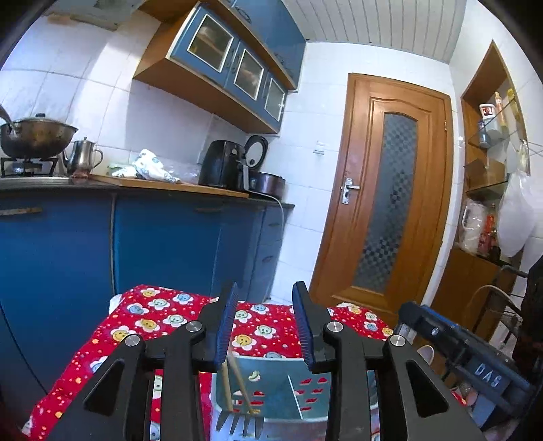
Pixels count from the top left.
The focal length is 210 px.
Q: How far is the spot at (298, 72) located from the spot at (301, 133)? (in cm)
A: 56.5 cm.
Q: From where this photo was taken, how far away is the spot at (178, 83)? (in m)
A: 0.779 m.
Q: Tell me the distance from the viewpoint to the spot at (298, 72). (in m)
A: 1.333 m.
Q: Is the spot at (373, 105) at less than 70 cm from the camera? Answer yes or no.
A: No.
